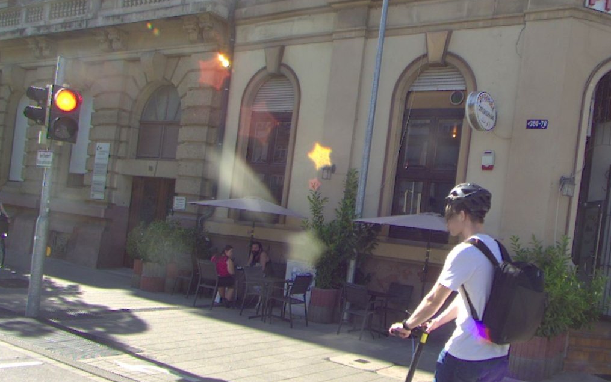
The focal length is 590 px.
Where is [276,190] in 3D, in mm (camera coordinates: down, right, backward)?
(-2, -705, -15596)

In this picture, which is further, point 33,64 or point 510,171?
point 33,64

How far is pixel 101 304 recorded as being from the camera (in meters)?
10.8

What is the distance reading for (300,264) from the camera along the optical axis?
1169 cm

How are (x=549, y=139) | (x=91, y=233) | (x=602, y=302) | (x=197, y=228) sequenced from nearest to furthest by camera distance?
(x=602, y=302) < (x=549, y=139) < (x=197, y=228) < (x=91, y=233)

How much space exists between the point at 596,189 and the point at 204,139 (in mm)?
8829

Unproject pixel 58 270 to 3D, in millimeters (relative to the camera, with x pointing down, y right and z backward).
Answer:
(1952, -6097, -15491)

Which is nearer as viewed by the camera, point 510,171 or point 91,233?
point 510,171

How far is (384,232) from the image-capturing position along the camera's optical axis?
37.4 ft

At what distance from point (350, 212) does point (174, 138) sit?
6.67 meters

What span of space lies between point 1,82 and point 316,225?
1437cm

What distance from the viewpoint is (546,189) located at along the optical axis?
942 centimetres

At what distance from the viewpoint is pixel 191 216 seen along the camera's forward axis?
14.6m

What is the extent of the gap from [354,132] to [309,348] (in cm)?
502

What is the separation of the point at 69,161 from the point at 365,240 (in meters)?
11.3

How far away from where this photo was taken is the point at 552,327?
9.47ft

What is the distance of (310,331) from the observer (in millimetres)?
9809

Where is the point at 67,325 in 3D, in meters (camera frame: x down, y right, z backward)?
(1.81, -3.25, -8.48)

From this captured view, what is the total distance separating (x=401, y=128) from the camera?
1161 centimetres

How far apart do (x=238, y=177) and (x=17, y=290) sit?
196 inches

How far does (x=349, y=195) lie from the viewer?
1189 cm

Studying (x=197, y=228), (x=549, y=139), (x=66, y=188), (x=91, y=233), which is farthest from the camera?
(x=66, y=188)

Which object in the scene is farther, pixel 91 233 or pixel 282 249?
pixel 91 233
